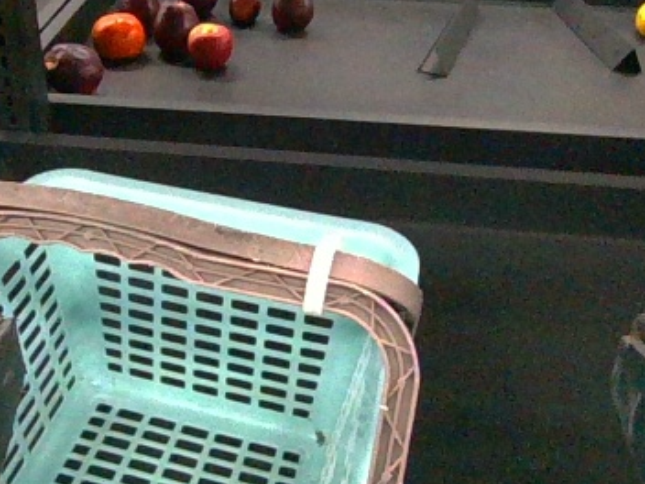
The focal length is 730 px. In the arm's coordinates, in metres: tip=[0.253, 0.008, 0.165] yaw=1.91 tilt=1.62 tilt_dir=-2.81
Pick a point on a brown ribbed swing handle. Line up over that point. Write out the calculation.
Brown ribbed swing handle: pixel (118, 222)
Where the gripper would land: below the image
Error right in the image ≈ -0.059 m
Error up in the image ≈ 0.186 m
Image right, in the arm's axes = (cos(yaw), sin(yaw)) = (cos(1.91), sin(1.91)) = (-0.333, 0.943)
Image up, in the arm's axes = (-sin(yaw), cos(yaw)) = (-0.943, -0.333)
Move = error right * image right + error up * image up = -0.059 * (-0.333, 0.943) + 0.186 * (-0.943, -0.333) = (-0.156, -0.118) m
New position = tip + move = (0.253, 0.008) + (-0.156, -0.118) = (0.097, -0.110) m
Distance to move = sqrt((-0.156)^2 + (-0.118)^2) = 0.196 m
Lined up before the move (within 0.02 m)? 0.196 >= 0.02, so no
